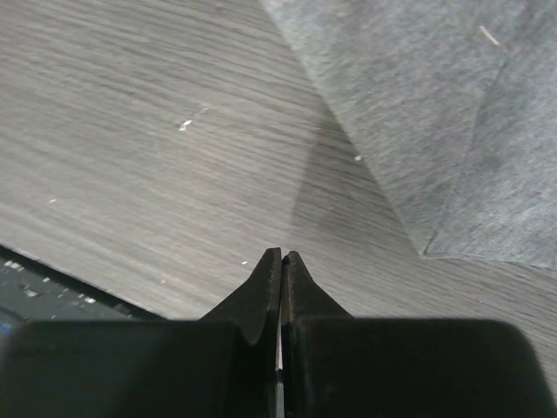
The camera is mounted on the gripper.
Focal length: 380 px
Operator: How far away does pixel x=417, y=217 sit from the point where this was shot? Use centimetres. Format: JSON
Robot: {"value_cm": 15.6}
Operator: What distance is pixel x=334, y=147 from the camera at? Use centimetres. Format: JSON
Robot: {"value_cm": 15.6}
Operator: Range to pixel x=14, y=95? Use centimetres. Format: JSON
Robot: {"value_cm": 19.3}
